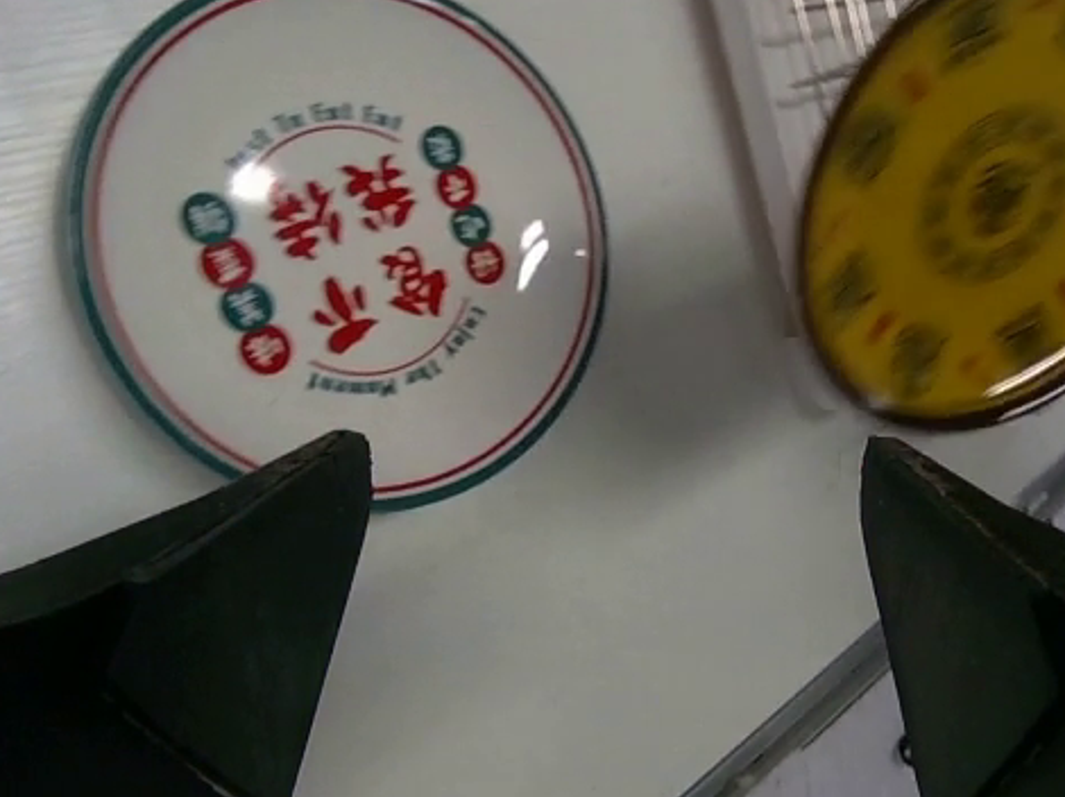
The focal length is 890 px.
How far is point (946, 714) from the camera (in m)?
0.106
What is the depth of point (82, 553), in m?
0.093
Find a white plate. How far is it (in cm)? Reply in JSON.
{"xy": [338, 211], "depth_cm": 33.4}
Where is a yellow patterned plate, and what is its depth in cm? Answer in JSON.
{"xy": [989, 250], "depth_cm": 27.2}
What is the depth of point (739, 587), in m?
0.483
